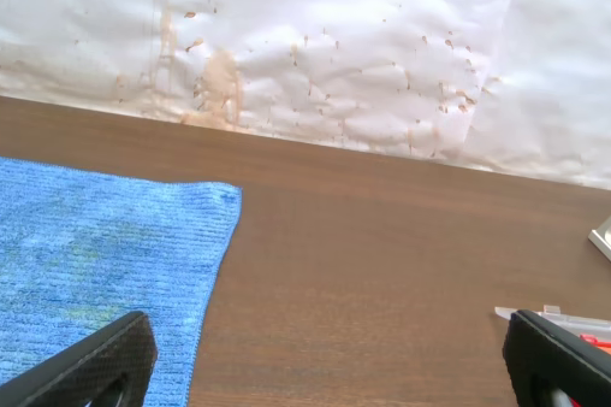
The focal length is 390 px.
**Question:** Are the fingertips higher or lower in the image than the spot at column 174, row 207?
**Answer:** Lower

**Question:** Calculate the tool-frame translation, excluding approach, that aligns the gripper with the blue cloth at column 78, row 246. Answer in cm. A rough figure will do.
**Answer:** Left 22 centimetres / down 12 centimetres

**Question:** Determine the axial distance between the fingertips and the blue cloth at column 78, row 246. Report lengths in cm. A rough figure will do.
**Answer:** Approx. 20 centimetres

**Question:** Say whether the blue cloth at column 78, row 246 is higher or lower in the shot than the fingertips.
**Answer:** Higher

